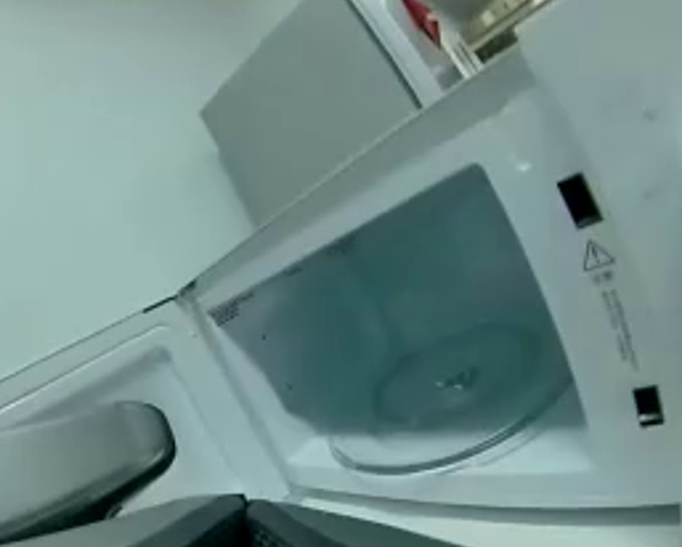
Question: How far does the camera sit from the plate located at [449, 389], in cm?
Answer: 39.1

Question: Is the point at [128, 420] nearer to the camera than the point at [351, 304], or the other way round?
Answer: point at [128, 420]

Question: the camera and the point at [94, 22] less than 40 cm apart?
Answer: no

